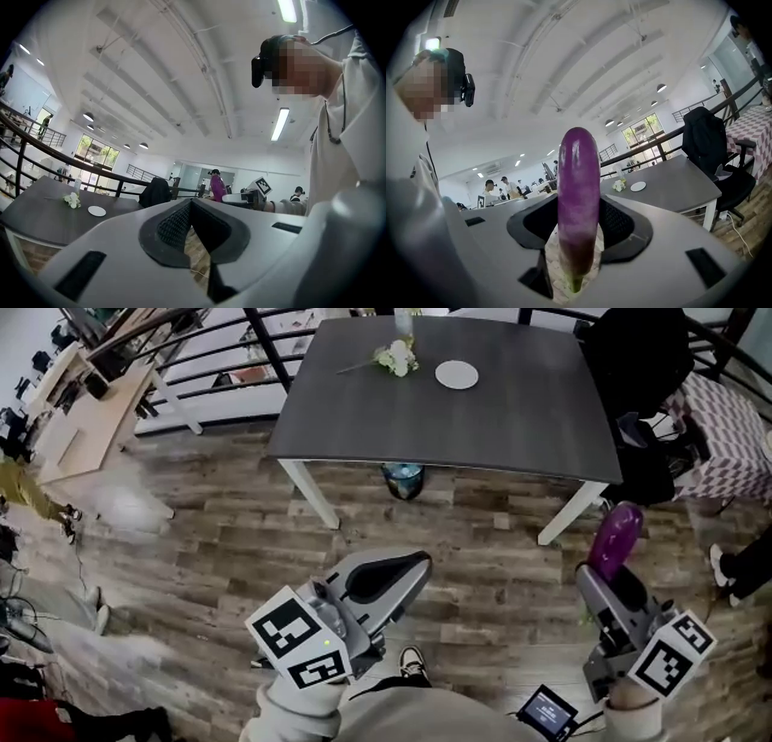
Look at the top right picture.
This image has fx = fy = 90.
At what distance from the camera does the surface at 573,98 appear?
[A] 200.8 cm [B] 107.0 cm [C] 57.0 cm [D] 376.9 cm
D

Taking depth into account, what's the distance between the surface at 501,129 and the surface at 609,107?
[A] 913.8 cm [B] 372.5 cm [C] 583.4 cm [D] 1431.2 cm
C

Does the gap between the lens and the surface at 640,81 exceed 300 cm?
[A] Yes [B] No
A

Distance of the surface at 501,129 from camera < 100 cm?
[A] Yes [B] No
B

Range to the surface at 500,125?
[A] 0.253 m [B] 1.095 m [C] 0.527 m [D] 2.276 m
D

